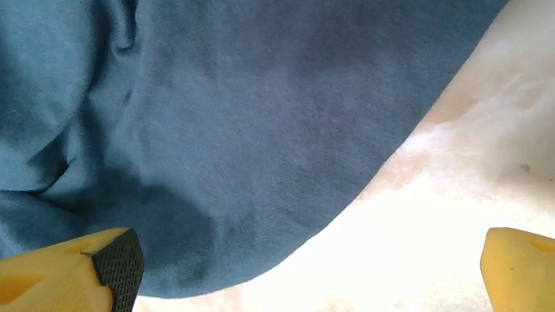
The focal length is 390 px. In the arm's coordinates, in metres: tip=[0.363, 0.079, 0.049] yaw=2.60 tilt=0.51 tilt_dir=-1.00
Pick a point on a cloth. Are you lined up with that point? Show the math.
Cloth: pixel (227, 37)
Going straight down, the gripper lands at: (363, 185)
Gap right in the image ≈ -0.049 m
Gap up in the image ≈ 0.047 m
Image right, in the arm's axes = (cos(yaw), sin(yaw)) = (cos(2.60), sin(2.60)) = (-0.857, 0.516)
Image up, in the arm's axes = (-sin(yaw), cos(yaw)) = (-0.516, -0.857)
Move = gap right × image right + gap up × image up = -0.049 × (-0.857, 0.516) + 0.047 × (-0.516, -0.857) = (0.018, -0.066) m
Target = tip + move = (0.363, 0.079) + (0.018, -0.066) = (0.381, 0.013) m
Length of the move = √(0.018² + (-0.066)²) = 0.068 m
Lined up (within 0.02 m)? 0.068 ≥ 0.02, so no
